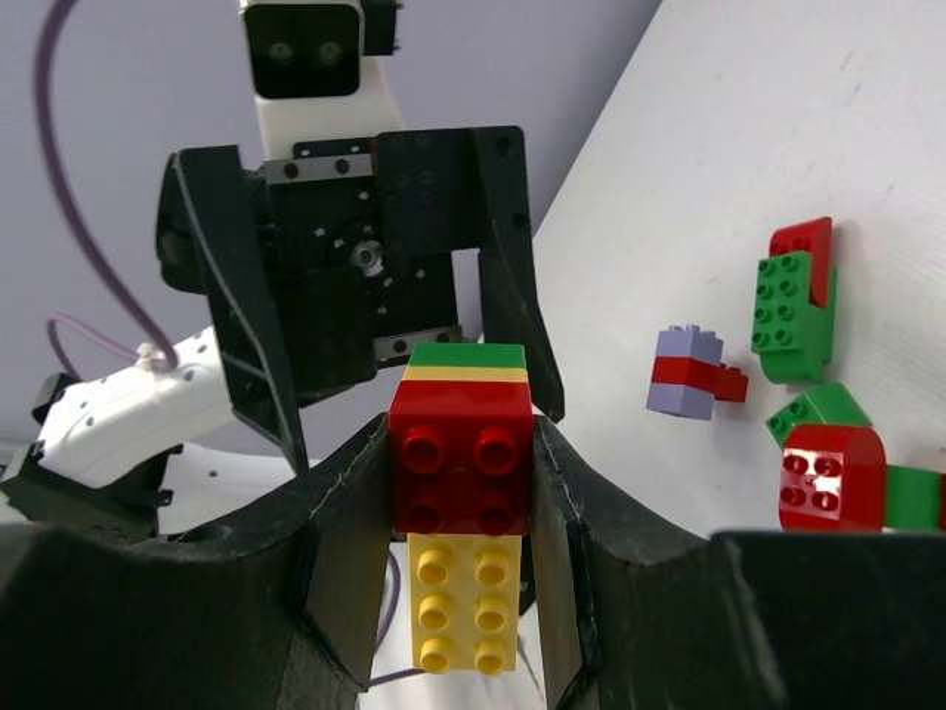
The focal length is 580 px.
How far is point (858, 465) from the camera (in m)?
0.278
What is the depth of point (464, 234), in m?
0.249
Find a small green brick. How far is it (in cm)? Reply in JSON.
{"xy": [825, 403], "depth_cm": 34.7}
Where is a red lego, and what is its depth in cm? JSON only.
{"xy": [832, 465], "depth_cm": 27.5}
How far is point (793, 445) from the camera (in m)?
0.297
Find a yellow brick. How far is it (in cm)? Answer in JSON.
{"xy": [464, 576], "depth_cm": 15.5}
